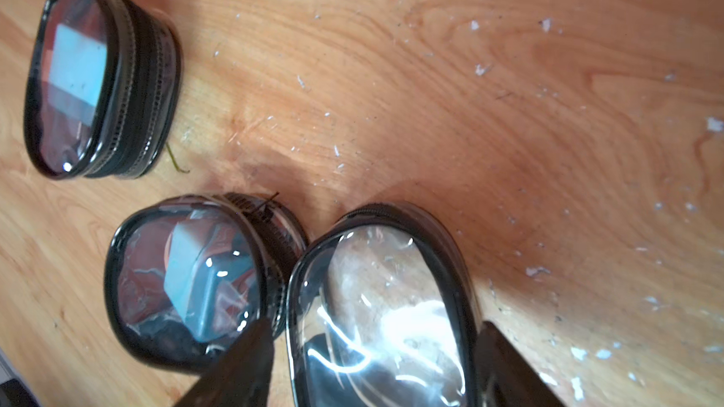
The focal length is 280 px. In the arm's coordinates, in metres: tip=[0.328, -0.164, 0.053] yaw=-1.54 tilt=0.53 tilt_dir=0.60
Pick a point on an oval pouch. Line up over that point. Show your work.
Oval pouch: pixel (104, 75)
Going straight down, the gripper lands at: (400, 288)
Error right in the image ≈ -0.147 m
Error up in the image ≈ 0.097 m
Image right, in the arm's axes = (cos(yaw), sin(yaw)) = (cos(-1.54), sin(-1.54)) = (0.031, -1.000)
Image up, in the arm's axes = (-sin(yaw), cos(yaw)) = (1.000, 0.031)
Move = error right * image right + error up * image up = -0.147 * (0.031, -1.000) + 0.097 * (1.000, 0.031) = (0.092, 0.150) m
New position = tip + move = (0.328, -0.164) + (0.092, 0.150) = (0.420, -0.014) m
Distance to move = sqrt(0.092^2 + 0.150^2) = 0.176 m
Already lined up (within 0.02 m)? 0.176 >= 0.02, so no
